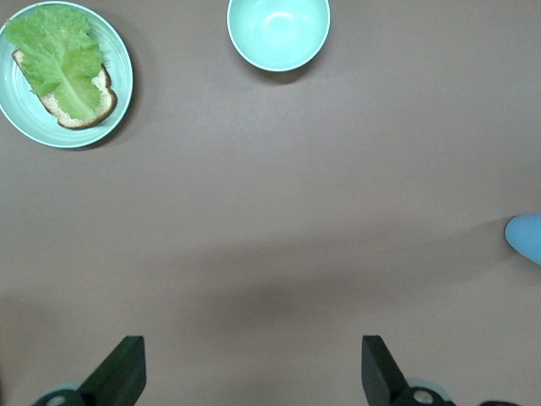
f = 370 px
By my estimate, the surface at column 273, row 24 is twenty inches from the camera.
By my estimate, the surface at column 512, row 323 is twenty-three inches from the camera.
By my estimate, the surface at column 267, row 232 is twenty-two inches from the camera.
By my estimate, the surface at column 56, row 373 is twenty-four inches from the camera.
